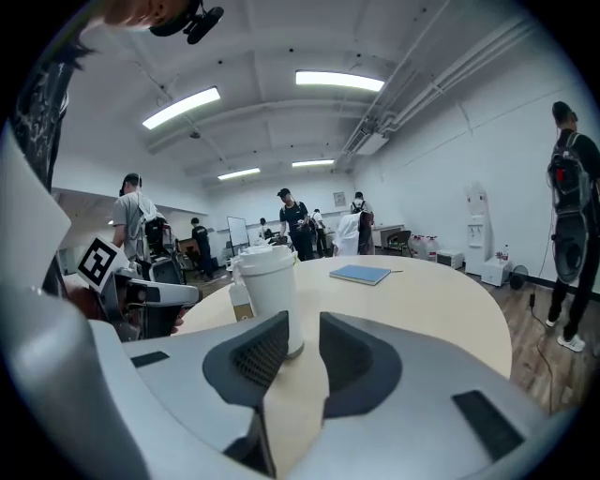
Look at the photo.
I want the one farther from the camera, point [378, 180] or point [204, 143]. Answer in a sentence.
Point [378, 180] is farther.

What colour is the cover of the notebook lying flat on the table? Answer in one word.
Blue

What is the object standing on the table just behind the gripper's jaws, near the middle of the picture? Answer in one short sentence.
It is a white cup with a lid.

How far is point [390, 312] from me, looking through this camera? (Unit: m) Roughly is fine. Tell me briefly.
Approximately 0.3 m.

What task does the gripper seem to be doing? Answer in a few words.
Grasping something on a round table

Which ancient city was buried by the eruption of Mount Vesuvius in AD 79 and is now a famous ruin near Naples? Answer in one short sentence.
The city was Pompeii.

Does the cup located at [267, 290] fall at a range of less than 0.31 m from the camera?
yes

Between point [344, 113] and point [226, 212], what's closest to the camera? Answer in a sentence.
The closer one is point [344, 113].

